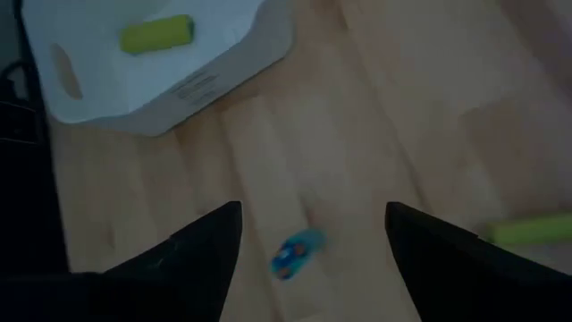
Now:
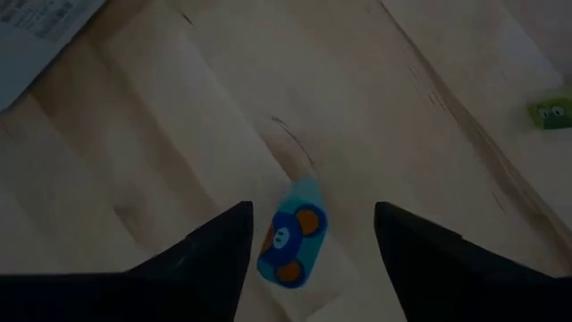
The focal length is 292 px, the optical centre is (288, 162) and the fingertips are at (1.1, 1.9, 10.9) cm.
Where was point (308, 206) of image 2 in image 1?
[304, 241]
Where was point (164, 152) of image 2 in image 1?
[236, 186]
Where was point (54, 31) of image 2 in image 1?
[200, 102]
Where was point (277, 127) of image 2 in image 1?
[311, 192]
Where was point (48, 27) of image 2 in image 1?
[197, 100]
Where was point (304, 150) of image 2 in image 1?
[323, 211]
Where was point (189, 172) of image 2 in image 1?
[247, 202]
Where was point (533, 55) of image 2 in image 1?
[492, 193]
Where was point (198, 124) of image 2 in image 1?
[262, 176]
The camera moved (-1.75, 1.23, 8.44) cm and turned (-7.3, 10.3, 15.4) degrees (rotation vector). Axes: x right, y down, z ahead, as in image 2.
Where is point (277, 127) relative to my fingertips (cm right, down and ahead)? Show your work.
Match in image 1: (311, 192)
Lens distortion: small
Without the rotation = (311, 192) rotated by (7.3, -10.3, -15.4) degrees = (261, 155)
Disparity in y = 155 - 127 = 28 px
Pixels from centre = 155 - 162 = -7 px
Depth = (focal length × move down - pixels from centre × move ahead) / disparity = (292 × 1.23 - (-7) × 8.44) / 28 = (359.16 - (-59.08)) / 28 = 418.24 / 28 = 14.9 cm
Right of the camera = (x - centre x) × depth / focal length = (277 - 288) × 14.9 / 292 = -0.6 cm
Down from the camera = (y - centre y) × depth / focal length = (127 - 162) × 14.9 / 292 = -1.8 cm
From the fingertips = (right, down, depth) - fingertips = (-0.6, -1.8, 14.9) - (1.1, 1.9, 10.9) = (-1.7, -3.7, 4.0) cm
Between the fingers? no
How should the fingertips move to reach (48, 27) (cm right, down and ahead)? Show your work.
Match in image 1: (197, 100)
Lens distortion: small
Without the rotation = (197, 100) rotated by (7.3, -10.3, -15.4) degrees = (111, 91)
Disparity in y = 91 - 27 = 64 px
Pixels from centre = 91 - 162 = -71 px
Depth = (focal length × move down - pixels from centre × move ahead) / disparity = (292 × 1.23 - (-71) × 8.44) / 64 = (359.16 - (-599.24)) / 64 = 958.4 / 64 = 15.0 cm
Right of the camera ≈ -12.5 cm
Down from the camera ≈ -7.1 cm
From the fingertips = (right, down, depth) - fingertips = (-12.5, -7.1, 15.0) - (1.1, 1.9, 10.9) = (-13.6, -9.0, 4.1) cm
Between the fingers? no
